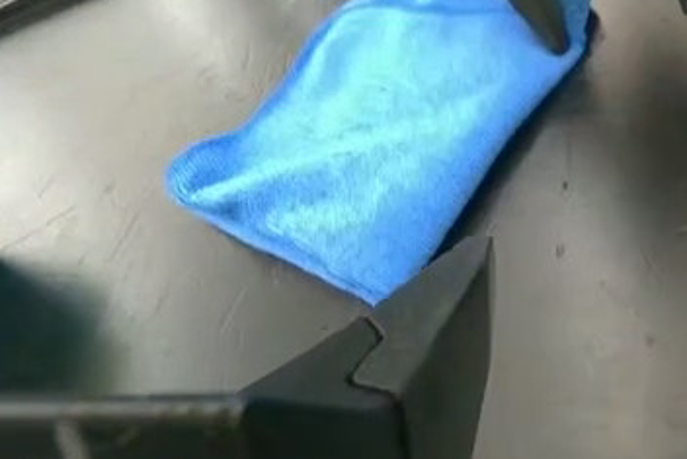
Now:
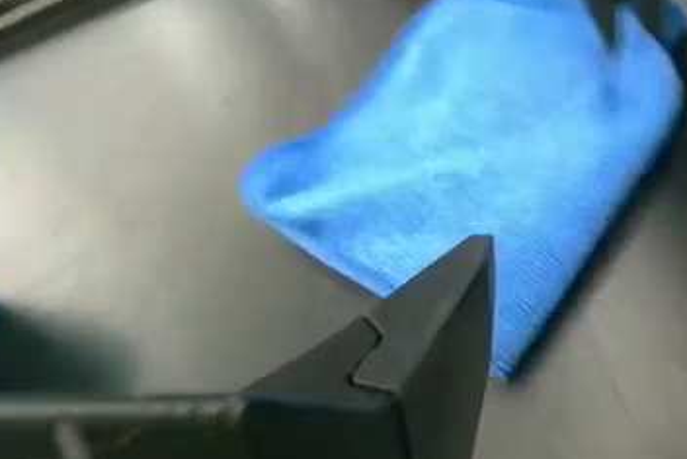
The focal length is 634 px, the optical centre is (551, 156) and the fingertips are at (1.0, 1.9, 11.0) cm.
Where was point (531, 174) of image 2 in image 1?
[414, 148]
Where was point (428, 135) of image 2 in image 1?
[331, 124]
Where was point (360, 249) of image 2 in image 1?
[271, 222]
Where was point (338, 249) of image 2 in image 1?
[253, 225]
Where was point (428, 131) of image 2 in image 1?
[331, 121]
